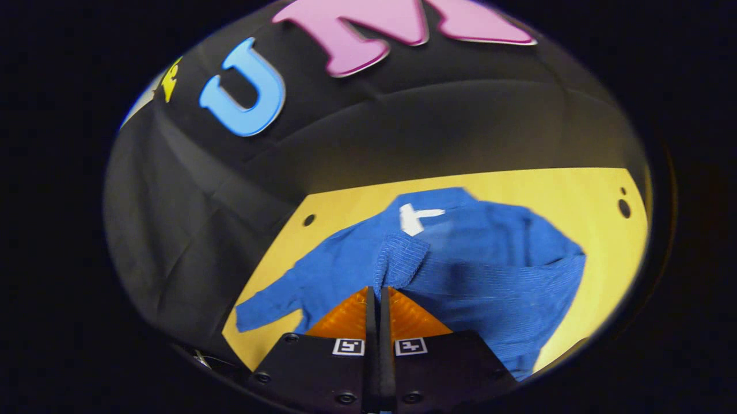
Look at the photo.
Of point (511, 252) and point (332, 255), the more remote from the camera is point (332, 255).
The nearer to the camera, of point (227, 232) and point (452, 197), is point (452, 197).
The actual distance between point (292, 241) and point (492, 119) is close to 62.2 cm.
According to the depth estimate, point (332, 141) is 40.0 cm from the camera.
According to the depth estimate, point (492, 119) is 23.3 cm from the camera.
